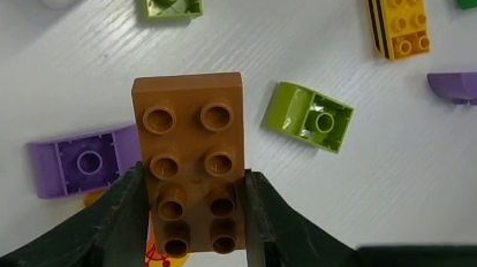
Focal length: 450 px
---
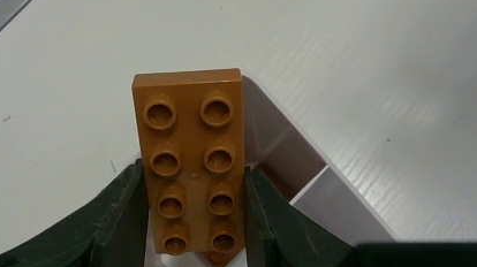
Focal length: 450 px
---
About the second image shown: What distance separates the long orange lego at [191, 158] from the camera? It's 0.136 meters away.
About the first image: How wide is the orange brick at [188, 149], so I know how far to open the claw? 0.030 meters wide.
